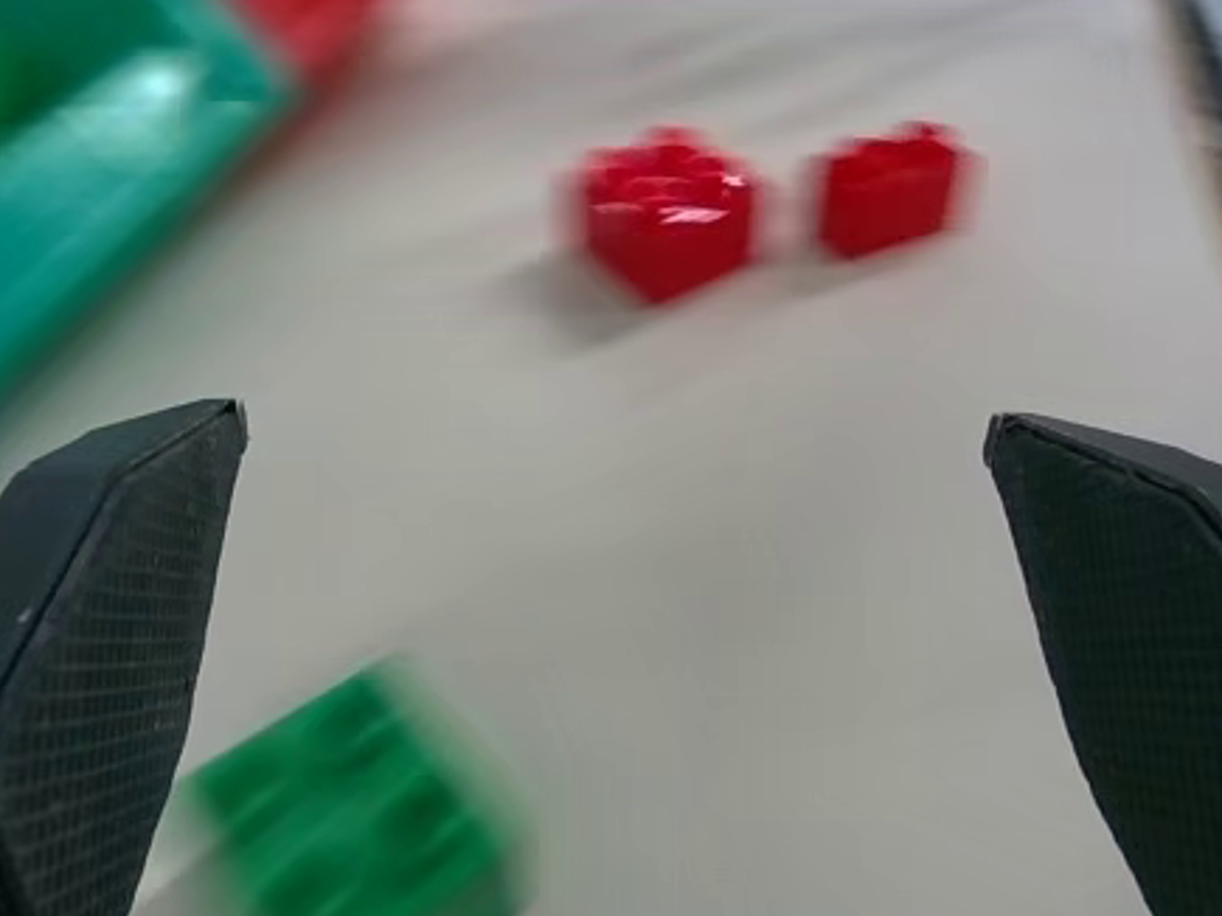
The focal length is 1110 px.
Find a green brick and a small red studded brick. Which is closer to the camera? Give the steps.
Green brick: at (366, 864), depth ≈ 12.5 cm
Small red studded brick: at (661, 203), depth ≈ 23.2 cm
Compare the depths: 12.5 < 23.2
Closer to the camera: green brick
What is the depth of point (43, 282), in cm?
19.7
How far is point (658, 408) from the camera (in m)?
0.22
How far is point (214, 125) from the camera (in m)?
0.24
